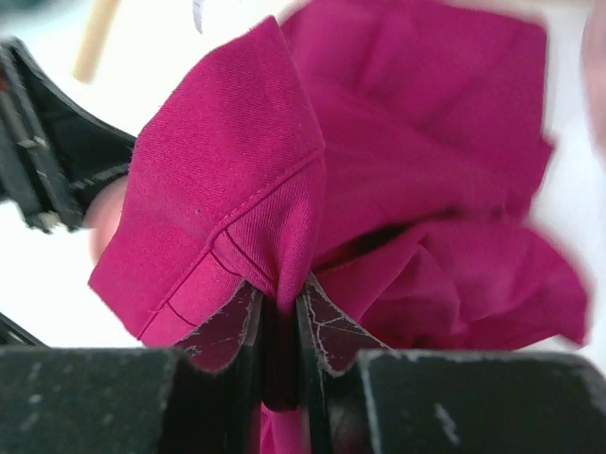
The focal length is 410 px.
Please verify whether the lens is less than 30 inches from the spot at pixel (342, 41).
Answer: yes
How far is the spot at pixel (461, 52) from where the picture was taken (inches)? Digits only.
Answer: 12.8
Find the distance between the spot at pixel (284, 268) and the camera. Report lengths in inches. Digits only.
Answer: 4.4
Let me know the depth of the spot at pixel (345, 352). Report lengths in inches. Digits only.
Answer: 3.0
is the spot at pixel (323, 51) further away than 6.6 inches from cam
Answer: yes
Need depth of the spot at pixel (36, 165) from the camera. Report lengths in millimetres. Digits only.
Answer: 209
